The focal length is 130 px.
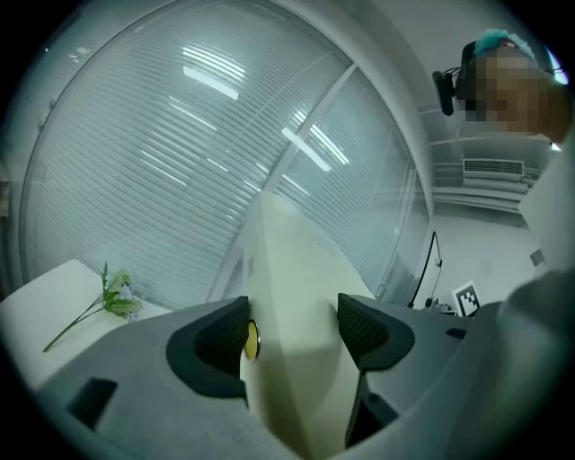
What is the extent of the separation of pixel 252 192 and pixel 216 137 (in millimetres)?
208

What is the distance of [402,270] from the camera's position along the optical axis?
113.6 cm

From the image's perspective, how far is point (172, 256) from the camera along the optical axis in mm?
331

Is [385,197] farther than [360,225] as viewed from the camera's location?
Yes

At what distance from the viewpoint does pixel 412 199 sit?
1.023 meters

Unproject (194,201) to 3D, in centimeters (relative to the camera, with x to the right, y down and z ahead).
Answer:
(-27.2, -7.9, 34.2)

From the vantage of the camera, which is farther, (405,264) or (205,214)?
(405,264)

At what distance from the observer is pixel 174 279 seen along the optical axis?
33.9 cm

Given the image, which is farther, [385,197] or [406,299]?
[406,299]

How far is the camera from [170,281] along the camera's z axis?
332mm

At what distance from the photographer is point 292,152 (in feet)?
1.423

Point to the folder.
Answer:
(297, 305)

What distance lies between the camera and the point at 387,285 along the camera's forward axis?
39.31 inches

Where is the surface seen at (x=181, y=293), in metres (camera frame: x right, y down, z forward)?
(-0.351, 0.212, 0.352)

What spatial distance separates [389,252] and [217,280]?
112.4 centimetres

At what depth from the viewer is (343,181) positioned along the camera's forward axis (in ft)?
1.917

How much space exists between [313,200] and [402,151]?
3.505 feet

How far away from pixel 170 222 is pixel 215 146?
257 millimetres
